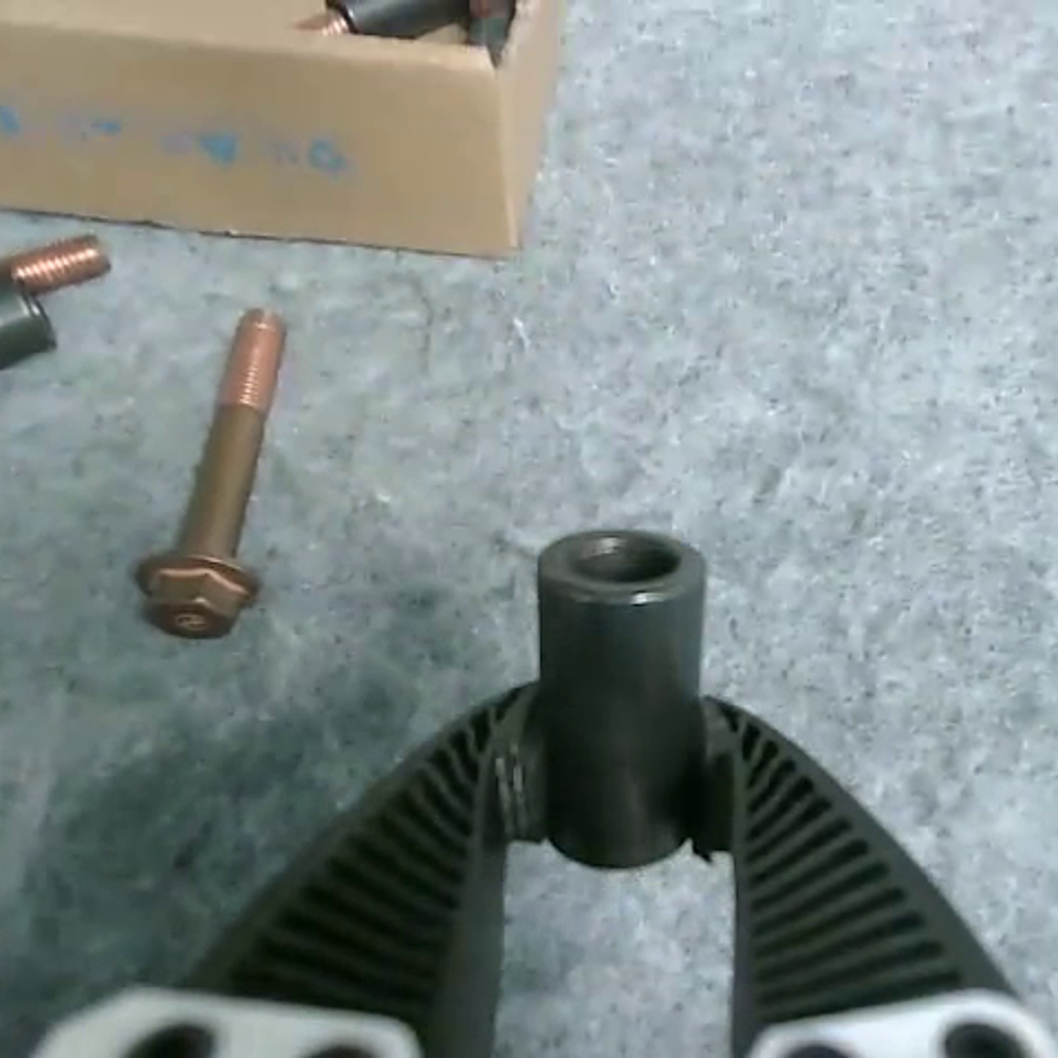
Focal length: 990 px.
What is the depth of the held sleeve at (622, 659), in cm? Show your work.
True size ≈ 4.0 cm
Endpoints: (622, 530), (622, 867)
Size in the image = 867 - 530 = 337 px
Distance = focal length × true size / size in the image = 990 × 4.0 / 337 = 11.8 cm
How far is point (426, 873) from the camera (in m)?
0.092
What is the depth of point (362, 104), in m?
0.197
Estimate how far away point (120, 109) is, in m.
0.203
